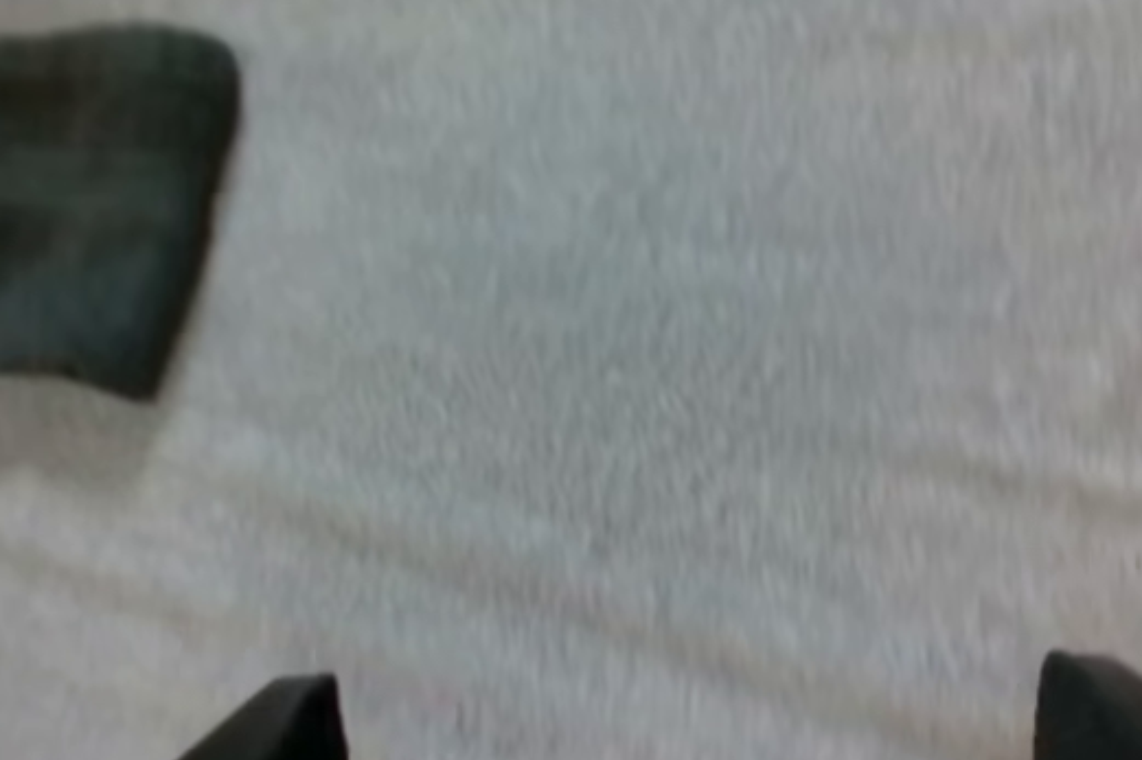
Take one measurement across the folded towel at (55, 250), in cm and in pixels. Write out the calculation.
Real size: about 15.3 cm
Endpoints: (25, 373), (110, 27)
Size in pixels = sqrt((110 - 25)^2 + (373 - 27)^2) = 356 px
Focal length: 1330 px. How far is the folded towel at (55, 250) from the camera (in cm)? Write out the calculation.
Depth = focal length * real size / size in pixels = 1330 * 15.3 / 356 = 57.2 cm
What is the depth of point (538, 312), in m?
0.47
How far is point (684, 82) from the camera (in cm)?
46.3
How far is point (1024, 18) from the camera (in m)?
0.41
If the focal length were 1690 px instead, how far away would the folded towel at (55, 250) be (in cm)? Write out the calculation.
Depth = focal length * real size / size in pixels = 1690 * 15.3 / 356 = 72.6 cm
